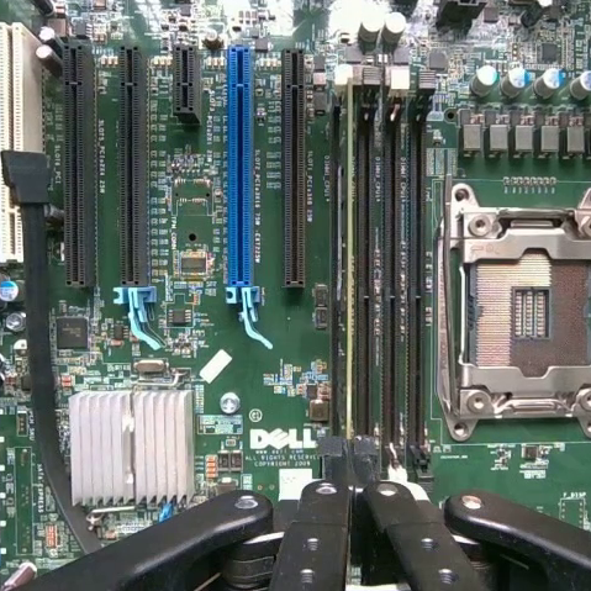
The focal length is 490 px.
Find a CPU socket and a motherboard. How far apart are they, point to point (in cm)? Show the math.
CPU socket: pixel (528, 278), depth: about 19.7 cm
Motherboard: pixel (334, 222), depth: about 19.5 cm
Offset across the image: about 8.2 cm
Depth offset = 19.7 - 19.5 = 0.2 cm
Straight-line distance = sqrt(offset across the image^2 + depth offset^2) = sqrt(8.2^2 + 0.2^2) = 8.2 cm
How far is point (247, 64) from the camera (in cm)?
18.4
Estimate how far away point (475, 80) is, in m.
0.192
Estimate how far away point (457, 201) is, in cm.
19.7
